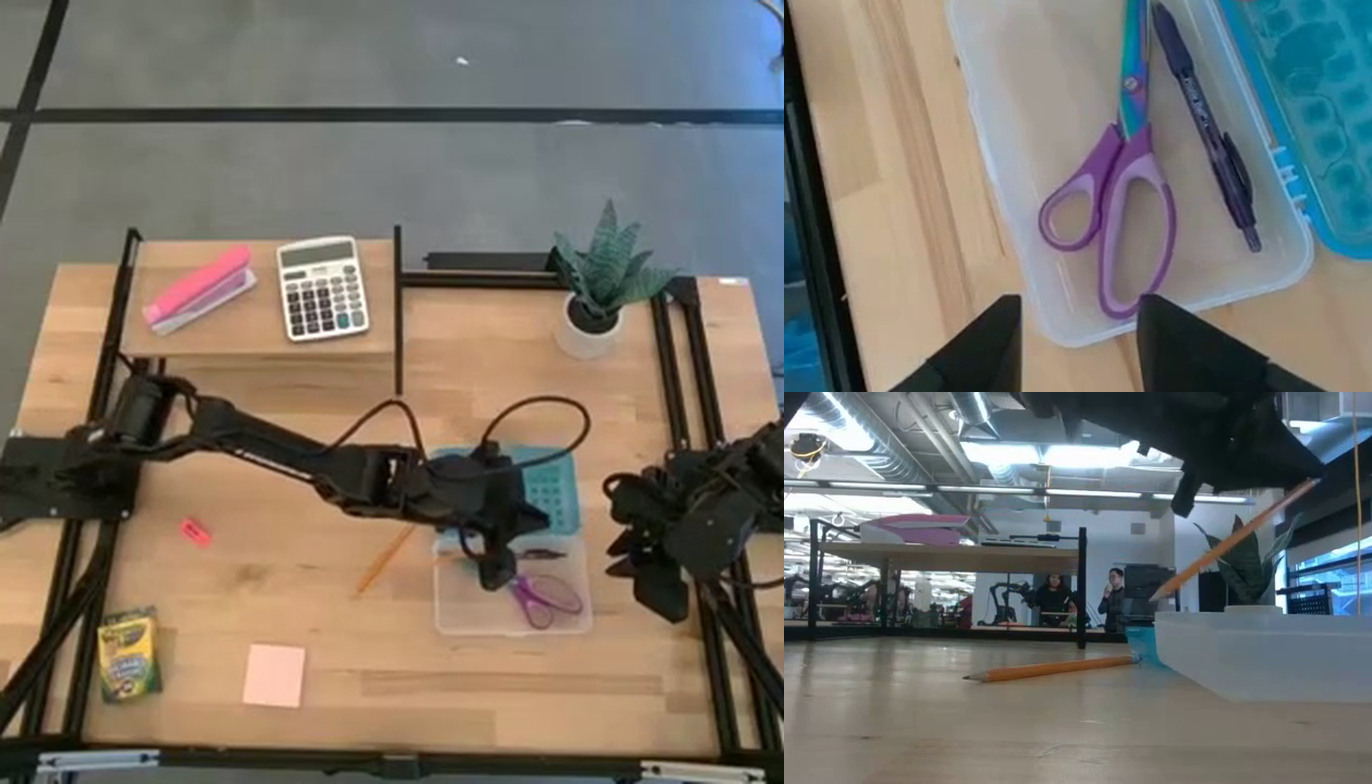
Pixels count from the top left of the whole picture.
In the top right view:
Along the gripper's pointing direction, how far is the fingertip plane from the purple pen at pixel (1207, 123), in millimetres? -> 169 mm or so.
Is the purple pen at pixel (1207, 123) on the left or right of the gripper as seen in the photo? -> I'd say right.
